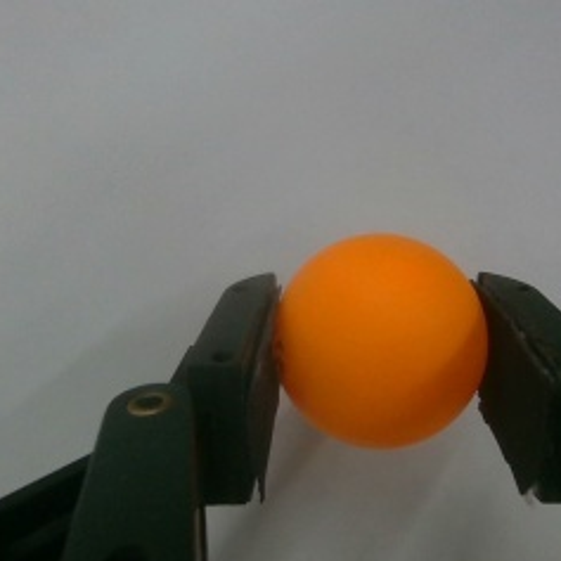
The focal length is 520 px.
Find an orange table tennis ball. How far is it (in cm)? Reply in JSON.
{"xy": [379, 332], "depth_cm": 7.1}
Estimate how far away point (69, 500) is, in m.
0.064
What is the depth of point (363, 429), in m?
0.077
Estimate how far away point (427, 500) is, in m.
0.126
